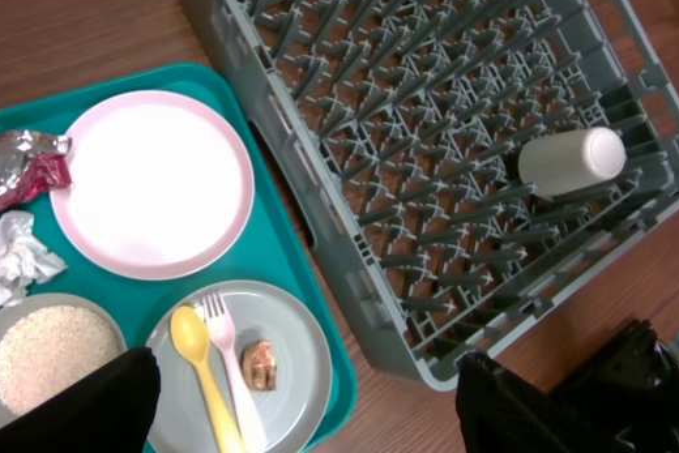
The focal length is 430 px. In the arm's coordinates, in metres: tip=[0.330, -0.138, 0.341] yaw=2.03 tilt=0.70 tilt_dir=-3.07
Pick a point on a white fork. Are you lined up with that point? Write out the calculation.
White fork: at (227, 362)
Where the gripper would land if lowered straight down: (201, 312)
Gap right in the picture ~ 0.026 m
Gap up in the picture ~ -0.046 m
Picture right, in the arm's axes = (cos(yaw), sin(yaw)) = (cos(2.03), sin(2.03)) = (-0.443, 0.896)
Picture up, in the arm's axes = (-sin(yaw), cos(yaw)) = (-0.896, -0.443)
Move = gap right * picture right + gap up * picture up = 0.026 * (-0.443, 0.896) + (-0.046) * (-0.896, -0.443) = (0.030, 0.044) m
Target = tip + move = (0.330, -0.138) + (0.030, 0.044) = (0.360, -0.094) m
Distance to move = sqrt(0.030**2 + 0.044**2) = 0.053 m
Lined up (within 0.02 m)? 0.053 >= 0.02, so no
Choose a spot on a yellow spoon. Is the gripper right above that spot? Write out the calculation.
Yellow spoon: at (204, 375)
Where the gripper would land if lowered straight down: (201, 312)
Gap right in the picture ~ 0.005 m
Gap up in the picture ~ -0.058 m
Picture right, in the arm's axes = (cos(yaw), sin(yaw)) = (cos(2.03), sin(2.03)) = (-0.443, 0.896)
Picture up, in the arm's axes = (-sin(yaw), cos(yaw)) = (-0.896, -0.443)
Move = gap right * picture right + gap up * picture up = 0.005 * (-0.443, 0.896) + (-0.058) * (-0.896, -0.443) = (0.050, 0.030) m
Target = tip + move = (0.330, -0.138) + (0.050, 0.030) = (0.380, -0.108) m
Distance to move = sqrt(0.050**2 + 0.030**2) = 0.058 m
Lined up (within 0.02 m)? 0.058 >= 0.02, so no
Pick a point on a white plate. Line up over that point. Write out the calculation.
White plate: at (152, 183)
Where the gripper would land if lowered straight down: (201, 312)
Gap right in the picture ~ -0.054 m
Gap up in the picture ~ 0.125 m
Picture right, in the arm's axes = (cos(yaw), sin(yaw)) = (cos(2.03), sin(2.03)) = (-0.443, 0.896)
Picture up, in the arm's axes = (-sin(yaw), cos(yaw)) = (-0.896, -0.443)
Move = gap right * picture right + gap up * picture up = -0.054 * (-0.443, 0.896) + 0.125 * (-0.896, -0.443) = (-0.088, -0.104) m
Target = tip + move = (0.330, -0.138) + (-0.088, -0.104) = (0.242, -0.242) m
Distance to move = sqrt((-0.088)**2 + (-0.104)**2) = 0.136 m
Lined up to begin with (within 0.02 m)? 0.136 >= 0.02, so no
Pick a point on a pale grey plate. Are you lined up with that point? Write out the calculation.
Pale grey plate: at (308, 336)
Where the gripper would land if lowered straight down: (201, 312)
Gap right in the picture ~ 0.110 m
Gap up in the picture ~ -0.024 m
Picture right, in the arm's axes = (cos(yaw), sin(yaw)) = (cos(2.03), sin(2.03)) = (-0.443, 0.896)
Picture up, in the arm's axes = (-sin(yaw), cos(yaw)) = (-0.896, -0.443)
Move = gap right * picture right + gap up * picture up = 0.110 * (-0.443, 0.896) + (-0.024) * (-0.896, -0.443) = (-0.027, 0.109) m
Target = tip + move = (0.330, -0.138) + (-0.027, 0.109) = (0.303, -0.029) m
Distance to move = sqrt((-0.027)**2 + 0.109**2) = 0.112 m
Lined up (within 0.02 m)? 0.112 >= 0.02, so no
